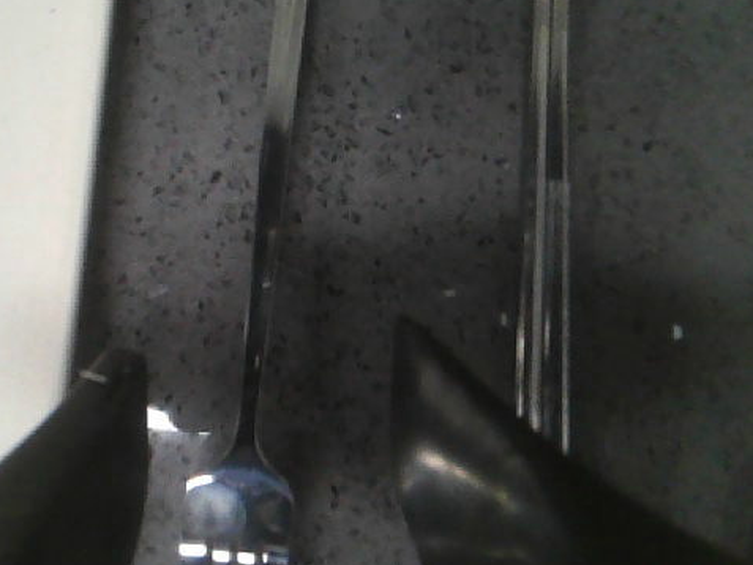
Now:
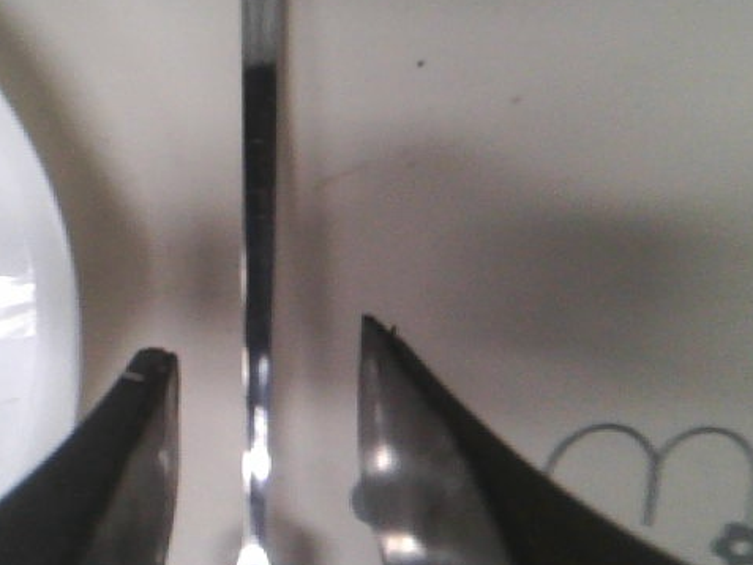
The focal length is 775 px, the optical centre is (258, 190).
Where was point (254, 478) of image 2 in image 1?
out of view
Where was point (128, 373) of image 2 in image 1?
on the gripper
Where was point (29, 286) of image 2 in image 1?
out of view
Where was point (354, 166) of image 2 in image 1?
out of view
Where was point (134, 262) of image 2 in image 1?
out of view
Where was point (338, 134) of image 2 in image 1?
out of view
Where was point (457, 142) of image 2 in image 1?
out of view
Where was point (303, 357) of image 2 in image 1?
out of view
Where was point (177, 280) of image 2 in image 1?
out of view
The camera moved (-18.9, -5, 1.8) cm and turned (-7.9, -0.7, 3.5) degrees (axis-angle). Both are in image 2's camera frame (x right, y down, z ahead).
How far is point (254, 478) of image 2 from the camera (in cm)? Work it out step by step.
Same point in image 1: out of view, so can't triangulate
Depth ≈ 17.6 cm
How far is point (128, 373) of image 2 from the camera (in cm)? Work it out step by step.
Same point in image 1: it moves with the camera, so can't triangulate
Depth ≈ 10.3 cm
